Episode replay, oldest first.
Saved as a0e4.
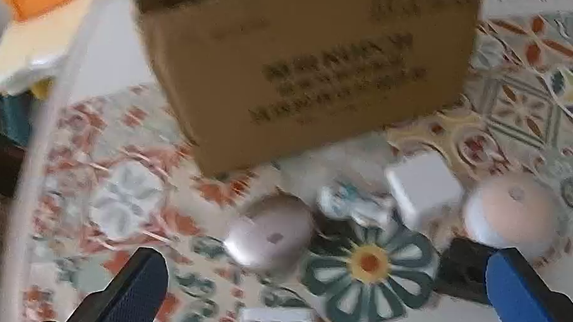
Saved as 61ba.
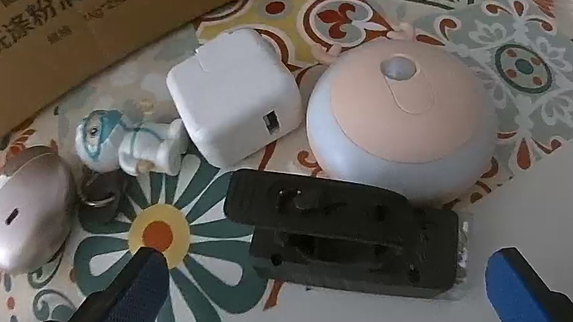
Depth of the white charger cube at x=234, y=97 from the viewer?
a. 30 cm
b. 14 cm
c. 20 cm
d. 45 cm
b. 14 cm
